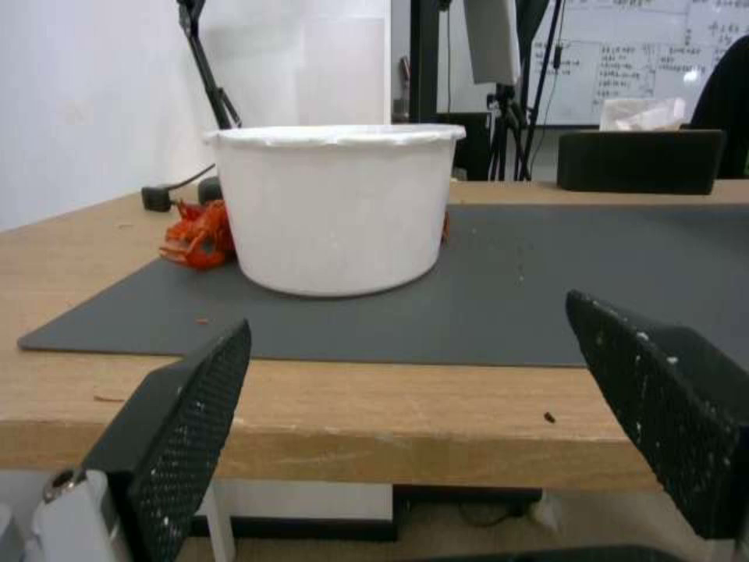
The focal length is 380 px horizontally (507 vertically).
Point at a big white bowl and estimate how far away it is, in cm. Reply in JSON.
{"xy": [335, 207], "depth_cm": 26.0}
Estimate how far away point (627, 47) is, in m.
2.29
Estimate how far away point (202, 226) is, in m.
0.34
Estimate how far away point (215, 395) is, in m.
0.10
